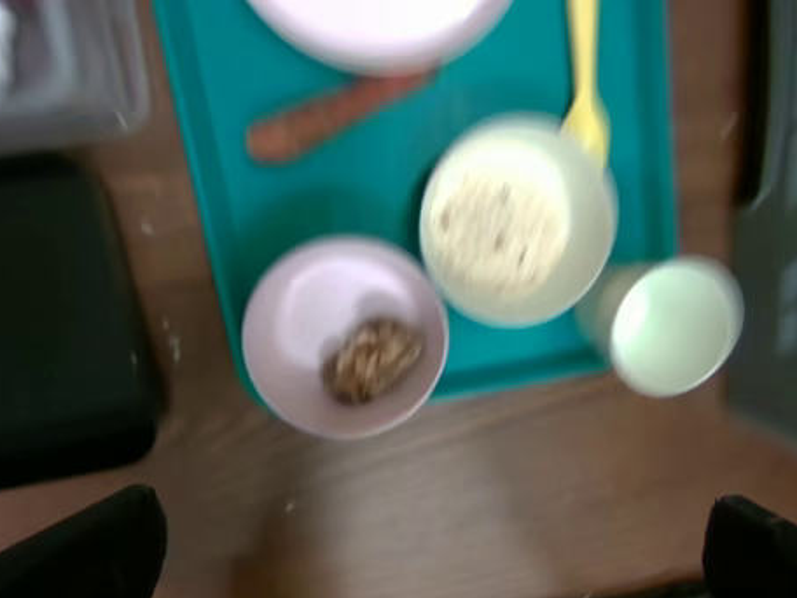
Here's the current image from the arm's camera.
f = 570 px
breadth of the white bowl seen at column 518, row 142:
5 inches
range the teal tray seen at column 348, row 191 to the white cup seen at column 658, row 312:
8 inches
depth of the teal tray seen at column 348, row 191:
14 inches
